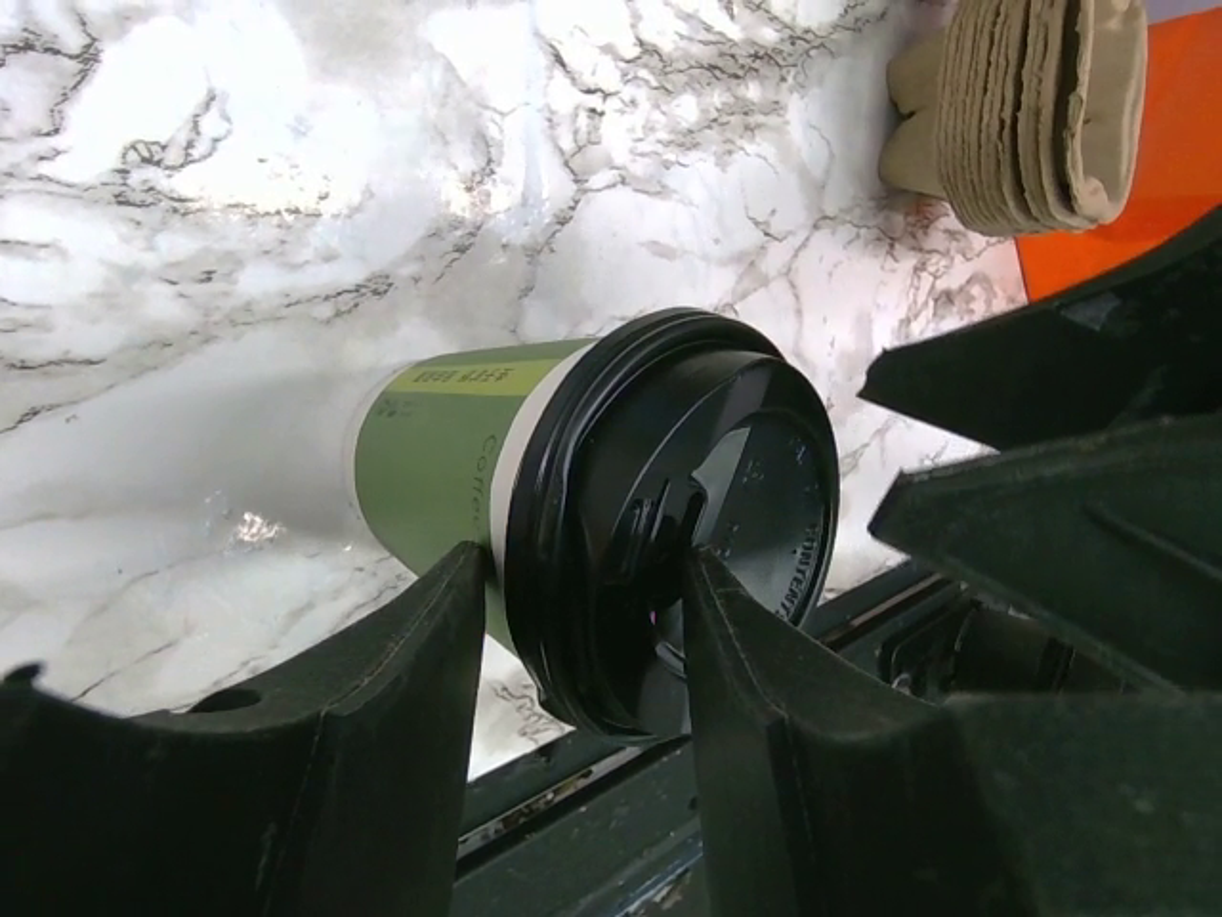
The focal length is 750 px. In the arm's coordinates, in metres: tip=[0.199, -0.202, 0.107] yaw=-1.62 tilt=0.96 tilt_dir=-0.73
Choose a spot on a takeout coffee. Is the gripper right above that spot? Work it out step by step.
Takeout coffee: at (443, 469)
Where the gripper would land: (371, 485)
Error right in the image: about -0.016 m, ignoring height (the point only appears right of the landing spot because of the viewpoint)
Error up in the image: about 0.017 m
Image right, in the arm's axes = (cos(yaw), sin(yaw)) = (cos(-1.62), sin(-1.62)) = (-0.049, -0.999)
Image up, in the arm's axes = (-sin(yaw), cos(yaw)) = (0.999, -0.049)
Move = error right * image right + error up * image up = -0.016 * (-0.049, -0.999) + 0.017 * (0.999, -0.049) = (0.018, 0.015) m
Goal = tip + move = (0.199, -0.202) + (0.018, 0.015) = (0.217, -0.187) m
Length of the move = sqrt(0.018^2 + 0.015^2) = 0.023 m
Lined up (within 0.02 m)? 0.023 >= 0.02, so no
